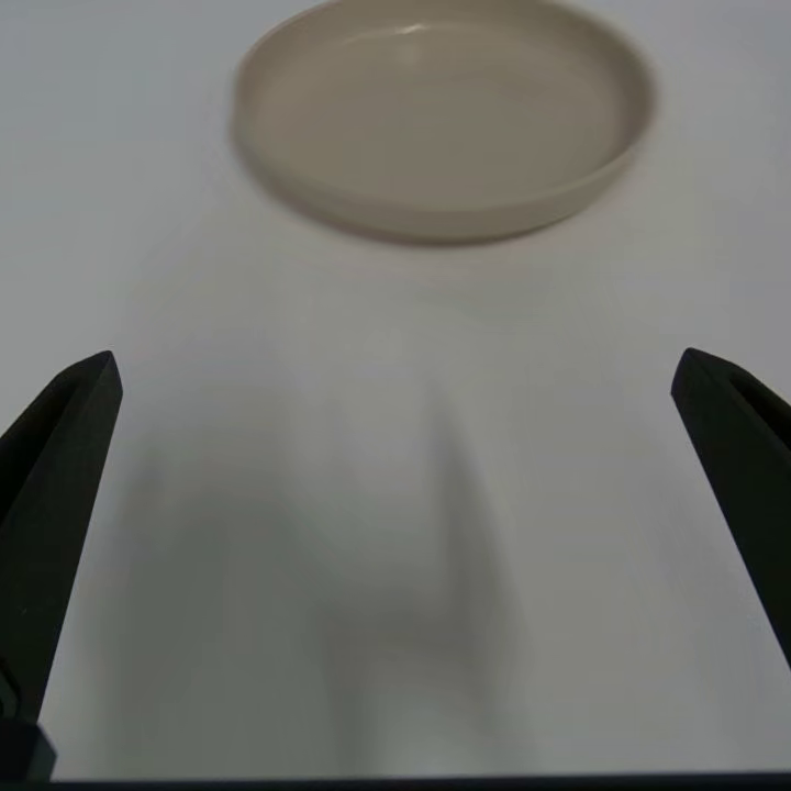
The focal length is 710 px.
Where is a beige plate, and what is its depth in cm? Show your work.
Location: (443, 117)
Edges: (235, 120), (650, 120)
Apparent size = 650 - 235 = 415 px
True size ~ 20.5 cm
Depth = focal length * true size / apparent size = 710 * 20.5 / 415 = 35.1 cm
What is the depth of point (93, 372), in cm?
11.1
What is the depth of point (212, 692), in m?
0.21
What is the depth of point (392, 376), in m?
0.28
